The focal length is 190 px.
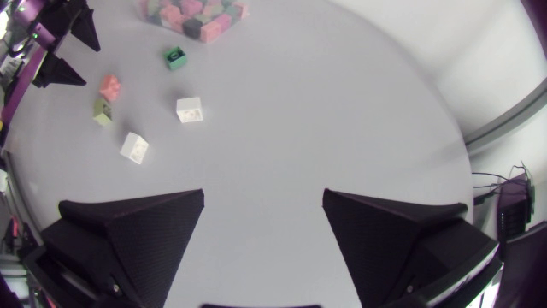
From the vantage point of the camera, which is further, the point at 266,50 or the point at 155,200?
the point at 266,50

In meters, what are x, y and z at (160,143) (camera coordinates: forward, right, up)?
(0.241, -0.146, 0.001)

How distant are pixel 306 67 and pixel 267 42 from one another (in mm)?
90

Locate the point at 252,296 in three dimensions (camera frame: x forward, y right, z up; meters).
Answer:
(0.190, -0.017, -0.192)

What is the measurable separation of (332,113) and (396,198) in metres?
0.184

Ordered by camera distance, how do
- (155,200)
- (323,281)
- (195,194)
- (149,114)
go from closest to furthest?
(155,200), (195,194), (323,281), (149,114)

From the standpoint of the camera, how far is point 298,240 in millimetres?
225

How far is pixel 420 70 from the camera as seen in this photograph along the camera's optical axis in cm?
43.2

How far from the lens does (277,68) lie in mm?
317

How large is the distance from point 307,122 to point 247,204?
14.7 cm

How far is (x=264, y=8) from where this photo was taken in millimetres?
386

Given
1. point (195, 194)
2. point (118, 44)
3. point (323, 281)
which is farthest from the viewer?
point (118, 44)

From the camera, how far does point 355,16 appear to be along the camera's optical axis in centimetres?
46.1

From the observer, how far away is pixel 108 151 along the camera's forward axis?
0.728 ft

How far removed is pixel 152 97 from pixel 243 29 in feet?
0.731

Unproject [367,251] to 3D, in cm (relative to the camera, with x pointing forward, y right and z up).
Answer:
(5.8, 3.8, -4.0)

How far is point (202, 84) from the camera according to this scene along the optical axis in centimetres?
28.4

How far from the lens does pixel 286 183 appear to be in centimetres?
25.0

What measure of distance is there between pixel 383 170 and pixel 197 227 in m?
0.293

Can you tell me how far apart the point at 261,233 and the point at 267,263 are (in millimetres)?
39

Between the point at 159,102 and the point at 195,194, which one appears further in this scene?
the point at 159,102

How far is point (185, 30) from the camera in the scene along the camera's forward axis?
0.990ft
